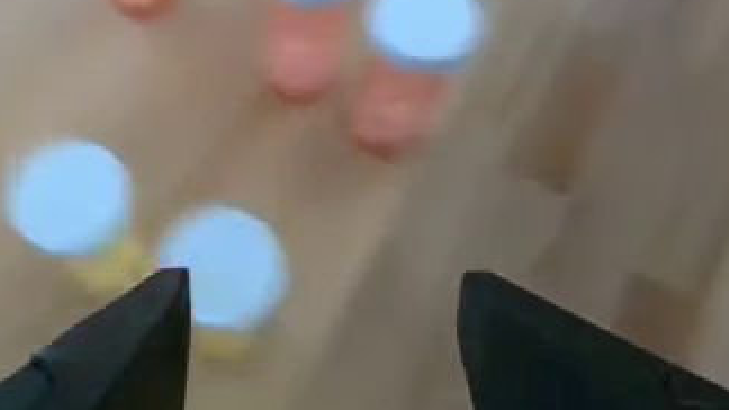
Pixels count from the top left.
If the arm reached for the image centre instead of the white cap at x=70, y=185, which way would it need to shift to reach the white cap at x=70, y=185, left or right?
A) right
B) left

B

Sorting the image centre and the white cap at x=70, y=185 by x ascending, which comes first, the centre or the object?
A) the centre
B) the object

B

